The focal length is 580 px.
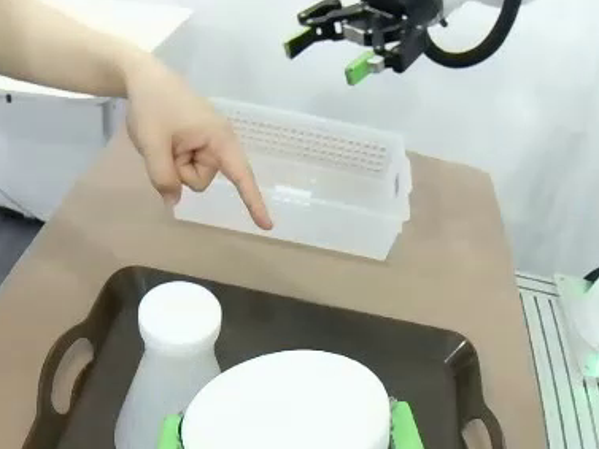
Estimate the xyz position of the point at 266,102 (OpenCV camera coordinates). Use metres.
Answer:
(-0.085, -0.323, 1.496)

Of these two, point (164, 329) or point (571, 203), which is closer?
point (164, 329)

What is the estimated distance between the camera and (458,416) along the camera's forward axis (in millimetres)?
530

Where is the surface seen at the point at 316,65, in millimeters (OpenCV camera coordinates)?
(47, -406, 1437)

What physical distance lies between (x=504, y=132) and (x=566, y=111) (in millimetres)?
186

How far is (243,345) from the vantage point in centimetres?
55.5

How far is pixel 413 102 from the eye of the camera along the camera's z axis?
148.7cm

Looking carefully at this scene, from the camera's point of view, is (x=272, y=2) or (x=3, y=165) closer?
(x=272, y=2)

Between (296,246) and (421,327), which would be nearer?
(421,327)

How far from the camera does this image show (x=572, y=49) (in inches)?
52.34

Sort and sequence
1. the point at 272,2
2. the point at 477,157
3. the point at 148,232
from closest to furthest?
the point at 148,232, the point at 272,2, the point at 477,157

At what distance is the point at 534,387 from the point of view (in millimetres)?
580

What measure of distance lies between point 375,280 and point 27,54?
0.449 meters

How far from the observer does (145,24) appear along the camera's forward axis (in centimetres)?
122.4

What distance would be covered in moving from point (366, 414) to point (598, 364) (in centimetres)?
86.9

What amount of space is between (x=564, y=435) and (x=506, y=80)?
976mm

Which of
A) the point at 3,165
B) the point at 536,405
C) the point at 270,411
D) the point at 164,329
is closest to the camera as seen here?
the point at 270,411

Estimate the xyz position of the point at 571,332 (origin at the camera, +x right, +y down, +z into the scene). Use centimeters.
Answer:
(46.1, 17.2, 88.8)

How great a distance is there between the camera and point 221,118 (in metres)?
0.467

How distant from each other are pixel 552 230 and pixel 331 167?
110.2cm

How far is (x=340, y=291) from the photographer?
25.42 inches

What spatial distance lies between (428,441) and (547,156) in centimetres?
124.3

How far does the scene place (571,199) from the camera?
1.584 metres
